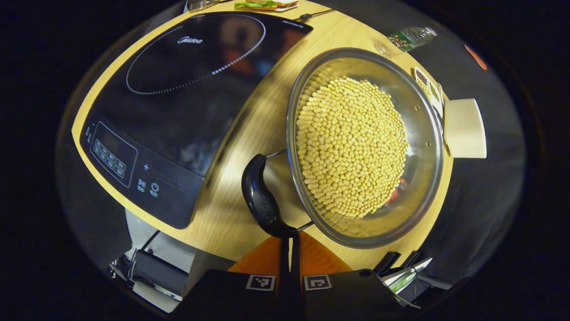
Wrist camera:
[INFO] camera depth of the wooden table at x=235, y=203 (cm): 17.6
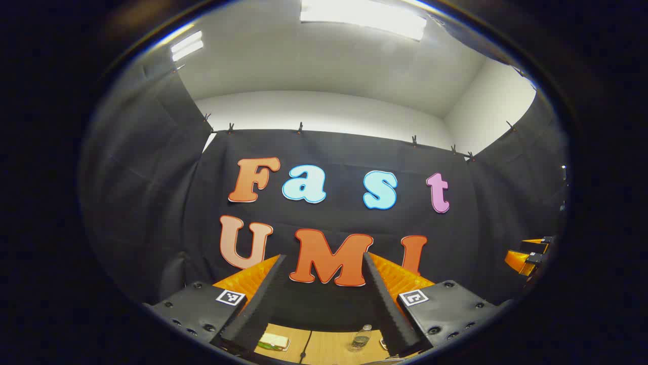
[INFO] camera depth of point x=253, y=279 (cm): 8.4
